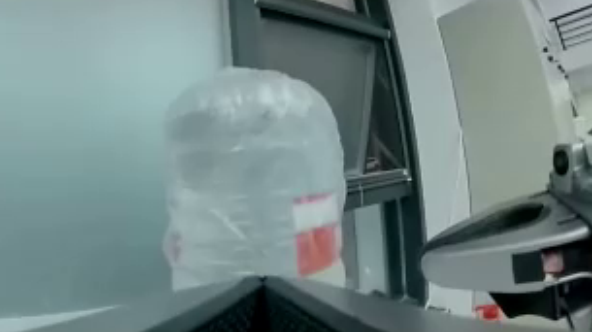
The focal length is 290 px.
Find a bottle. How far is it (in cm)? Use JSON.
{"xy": [255, 150], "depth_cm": 34.4}
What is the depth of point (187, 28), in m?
1.019
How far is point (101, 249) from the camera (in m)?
0.779
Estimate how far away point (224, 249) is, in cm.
32.8
